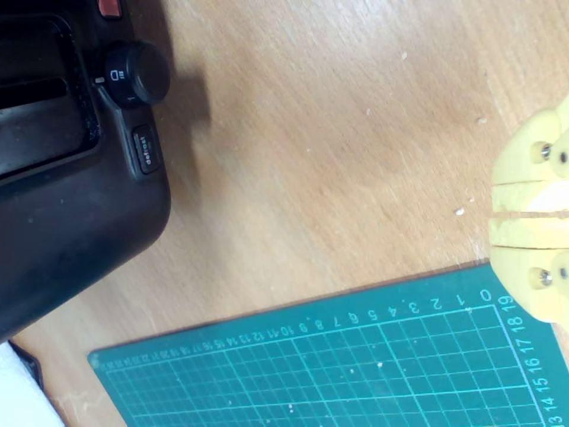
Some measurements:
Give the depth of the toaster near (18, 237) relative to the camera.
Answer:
Close to 19.7 centimetres.
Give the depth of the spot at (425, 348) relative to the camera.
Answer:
Close to 29.3 centimetres.
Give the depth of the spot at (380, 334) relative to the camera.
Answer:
Close to 30.4 centimetres.
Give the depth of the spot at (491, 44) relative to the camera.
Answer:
Close to 22.2 centimetres.
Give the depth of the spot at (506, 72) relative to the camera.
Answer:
Close to 22.4 centimetres.
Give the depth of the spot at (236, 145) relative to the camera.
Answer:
Close to 29.9 centimetres.
